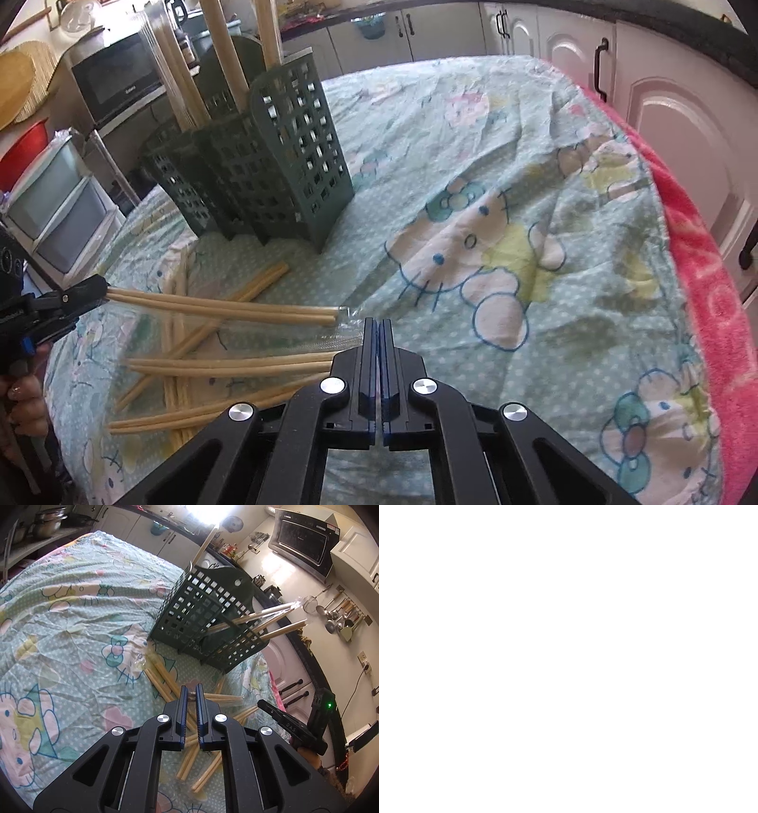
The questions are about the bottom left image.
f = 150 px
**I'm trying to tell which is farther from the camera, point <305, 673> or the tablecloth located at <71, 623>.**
Point <305, 673>

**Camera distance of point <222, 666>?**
279 mm

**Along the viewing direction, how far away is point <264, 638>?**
223 mm

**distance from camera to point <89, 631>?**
156 mm

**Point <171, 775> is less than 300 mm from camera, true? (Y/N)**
Y

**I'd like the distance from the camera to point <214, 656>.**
258 mm

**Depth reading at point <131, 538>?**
1037 mm

